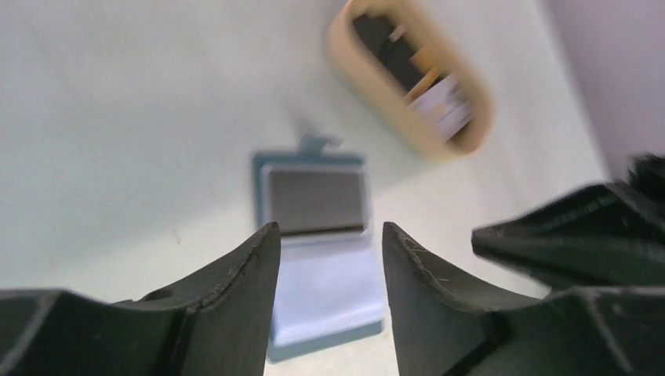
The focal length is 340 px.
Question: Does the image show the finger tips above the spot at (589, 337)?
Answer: yes

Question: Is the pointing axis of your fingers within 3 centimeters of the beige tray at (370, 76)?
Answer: no

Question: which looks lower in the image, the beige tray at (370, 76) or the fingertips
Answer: the fingertips

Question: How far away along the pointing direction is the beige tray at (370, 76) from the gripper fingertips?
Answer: 7.1 inches

